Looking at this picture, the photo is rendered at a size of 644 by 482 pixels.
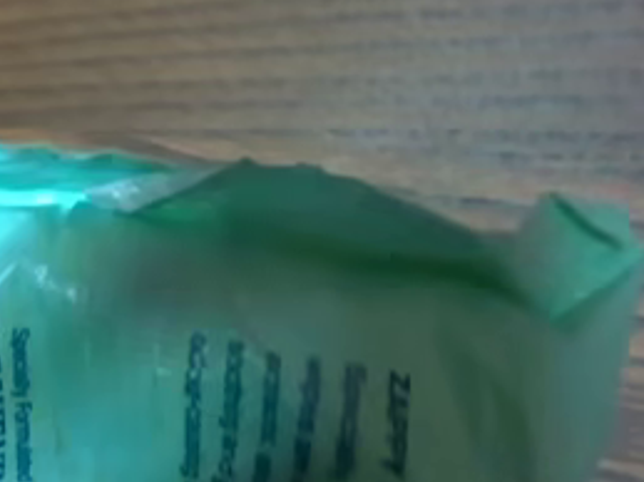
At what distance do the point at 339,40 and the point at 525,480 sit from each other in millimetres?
174

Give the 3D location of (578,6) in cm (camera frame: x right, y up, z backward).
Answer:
(6.1, 5.8, -21.9)

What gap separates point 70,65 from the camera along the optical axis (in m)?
0.226

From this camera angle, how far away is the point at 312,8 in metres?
0.223

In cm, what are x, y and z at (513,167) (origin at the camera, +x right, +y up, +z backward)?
(4.6, 1.8, -21.8)

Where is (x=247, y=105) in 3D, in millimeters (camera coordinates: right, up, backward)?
(-21, 37, -223)

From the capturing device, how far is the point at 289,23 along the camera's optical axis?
22.3 cm

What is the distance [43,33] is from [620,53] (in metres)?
0.153

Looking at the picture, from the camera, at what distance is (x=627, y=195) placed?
0.216 m

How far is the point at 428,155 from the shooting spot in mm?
220

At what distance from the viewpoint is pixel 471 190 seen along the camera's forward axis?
219 mm

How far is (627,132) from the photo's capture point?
21.7cm

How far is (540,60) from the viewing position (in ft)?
0.719

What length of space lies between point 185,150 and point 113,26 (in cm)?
4.3

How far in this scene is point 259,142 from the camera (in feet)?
0.729
